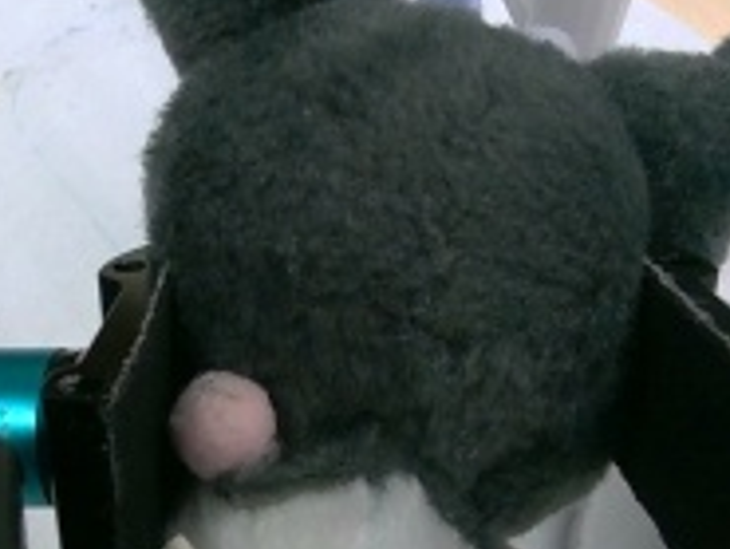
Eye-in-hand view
The camera is separated from the point at (716,191) by 9.1 cm.
The depth of the point at (499,310) is 7.1 cm.
Measured point to point, the point at (388,392) and the point at (499,310) are 1.1 cm apart.
The distance from the camera to the point at (633,231) comes out to 8.1 cm.
The z-distance from the camera to the point at (388,392) is 7.0 cm.
In camera coordinates, the point at (384,487) has a depth of 6.8 cm.
The point at (49,456) is at a depth of 7.3 cm.
The distance from the camera to the point at (530,77) is 7.6 cm.
